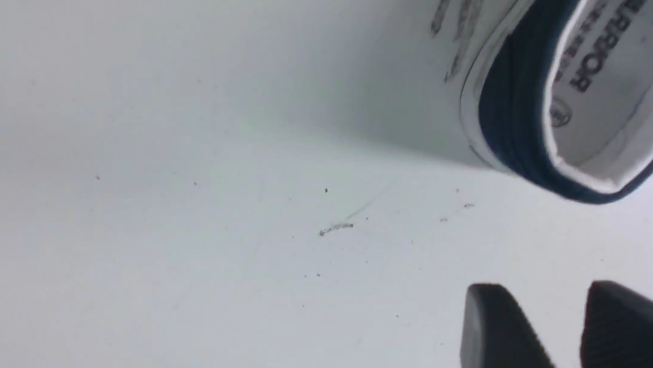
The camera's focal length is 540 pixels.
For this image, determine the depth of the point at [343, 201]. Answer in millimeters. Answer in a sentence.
Looking through the camera, the point at [343, 201] is about 266 millimeters away.

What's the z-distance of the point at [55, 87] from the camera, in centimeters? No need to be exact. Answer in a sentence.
Measured from the camera, the point at [55, 87] is 24 centimeters away.

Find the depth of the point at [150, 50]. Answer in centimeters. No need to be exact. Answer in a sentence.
The point at [150, 50] has a depth from the camera of 24 centimeters.

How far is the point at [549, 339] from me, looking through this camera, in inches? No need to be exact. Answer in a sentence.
The estimated depth of the point at [549, 339] from the camera is 12 inches.

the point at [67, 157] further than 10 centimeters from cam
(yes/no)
yes

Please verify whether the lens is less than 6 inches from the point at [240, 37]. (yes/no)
no

